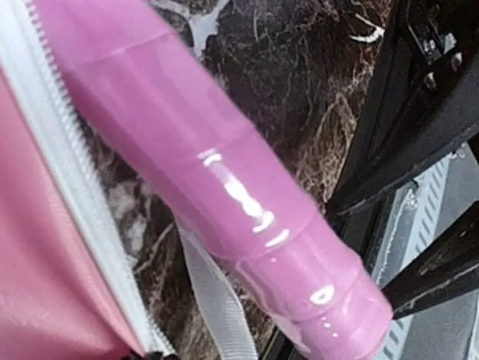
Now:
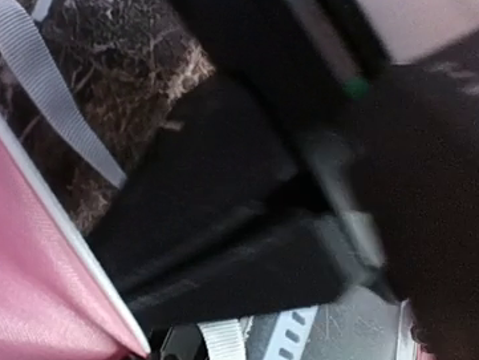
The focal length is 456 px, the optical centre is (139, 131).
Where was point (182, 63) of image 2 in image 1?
[290, 170]
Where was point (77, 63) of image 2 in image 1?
hidden
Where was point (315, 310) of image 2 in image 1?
out of view
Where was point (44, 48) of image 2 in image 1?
hidden
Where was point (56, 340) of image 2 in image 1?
moved
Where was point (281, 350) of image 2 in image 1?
out of view
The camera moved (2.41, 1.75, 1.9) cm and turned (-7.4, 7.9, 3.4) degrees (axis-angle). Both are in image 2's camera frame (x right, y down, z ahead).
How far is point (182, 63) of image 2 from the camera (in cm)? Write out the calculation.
Same point in image 1: (290, 170)
Lens distortion: too large to triangulate
Depth ≈ 19.8 cm
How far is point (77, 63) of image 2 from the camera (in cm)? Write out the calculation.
Same point in image 1: hidden, so can't triangulate
Depth ≈ 16.3 cm
